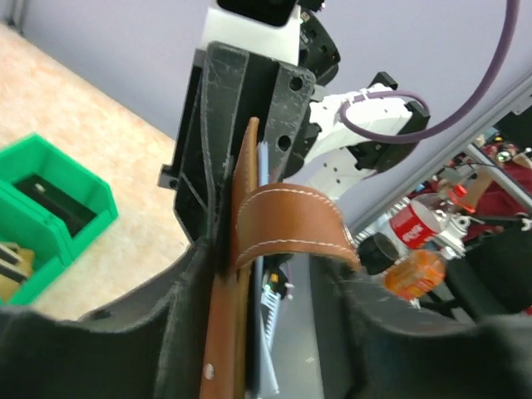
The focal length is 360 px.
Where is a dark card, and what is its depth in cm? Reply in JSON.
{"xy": [56, 193], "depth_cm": 59.3}
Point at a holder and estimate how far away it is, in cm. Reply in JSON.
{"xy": [231, 332], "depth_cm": 12.3}
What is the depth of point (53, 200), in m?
0.581
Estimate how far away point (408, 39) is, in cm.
76.2
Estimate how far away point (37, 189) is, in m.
0.575
